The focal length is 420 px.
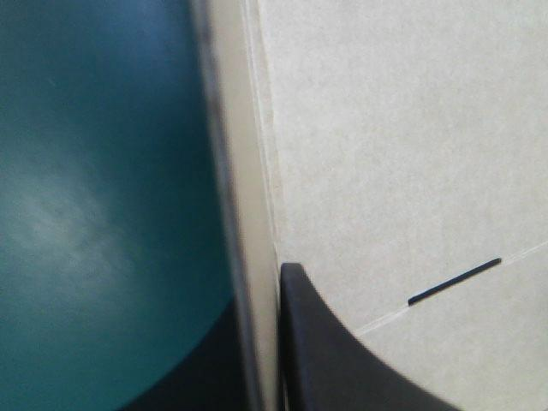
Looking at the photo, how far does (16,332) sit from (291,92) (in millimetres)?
172

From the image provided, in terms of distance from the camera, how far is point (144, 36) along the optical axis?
0.179m

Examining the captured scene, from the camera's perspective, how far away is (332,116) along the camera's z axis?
0.645 feet

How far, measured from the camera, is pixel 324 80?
0.630 ft

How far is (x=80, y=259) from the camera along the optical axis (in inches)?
7.80

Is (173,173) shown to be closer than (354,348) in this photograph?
No

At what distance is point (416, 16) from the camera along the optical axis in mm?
195

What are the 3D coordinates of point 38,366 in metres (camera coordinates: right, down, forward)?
(-0.113, 0.089, 0.208)

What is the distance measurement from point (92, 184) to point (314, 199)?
0.102 m

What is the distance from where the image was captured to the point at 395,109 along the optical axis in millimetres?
203

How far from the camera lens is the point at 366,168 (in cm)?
20.7

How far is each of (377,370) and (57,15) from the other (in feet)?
0.578

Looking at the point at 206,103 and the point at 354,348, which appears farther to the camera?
the point at 206,103

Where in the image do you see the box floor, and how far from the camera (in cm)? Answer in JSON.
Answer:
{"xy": [386, 128], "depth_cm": 20.5}

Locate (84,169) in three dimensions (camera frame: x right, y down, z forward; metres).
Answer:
(-0.082, -0.007, 0.188)

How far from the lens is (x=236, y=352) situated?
7.5 centimetres

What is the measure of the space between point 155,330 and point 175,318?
0.44 inches

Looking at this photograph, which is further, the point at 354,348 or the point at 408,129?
the point at 408,129
